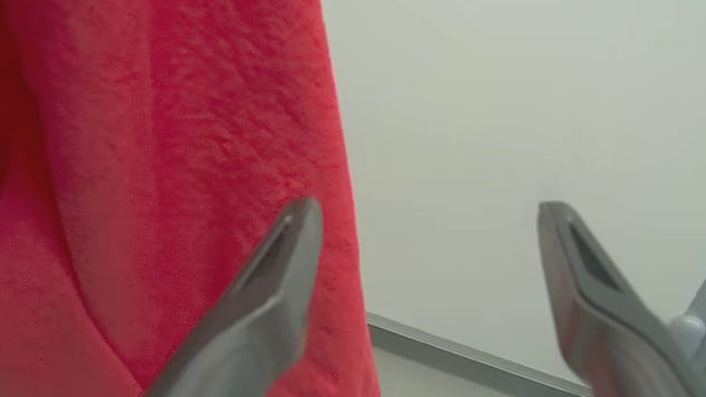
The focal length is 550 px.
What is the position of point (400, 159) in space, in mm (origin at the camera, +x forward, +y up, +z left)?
(647, 46, -57)

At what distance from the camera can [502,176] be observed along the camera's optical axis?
0.612 m

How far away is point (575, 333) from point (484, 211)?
571mm

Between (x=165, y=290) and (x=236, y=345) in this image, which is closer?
(x=236, y=345)

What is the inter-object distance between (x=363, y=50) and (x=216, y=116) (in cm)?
47.8

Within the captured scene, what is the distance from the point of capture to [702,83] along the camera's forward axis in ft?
1.637

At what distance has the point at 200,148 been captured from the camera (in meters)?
0.149

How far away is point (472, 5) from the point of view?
0.539 metres

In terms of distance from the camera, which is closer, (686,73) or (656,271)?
(686,73)

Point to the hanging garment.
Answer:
(143,50)

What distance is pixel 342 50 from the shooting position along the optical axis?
0.609 m

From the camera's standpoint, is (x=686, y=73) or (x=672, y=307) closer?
(x=686, y=73)

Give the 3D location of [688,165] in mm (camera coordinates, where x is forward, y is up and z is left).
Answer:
(537, 34, -352)

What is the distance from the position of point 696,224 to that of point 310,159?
0.568 meters

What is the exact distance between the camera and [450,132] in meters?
0.611

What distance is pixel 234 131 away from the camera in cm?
14.8

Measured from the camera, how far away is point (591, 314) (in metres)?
0.078
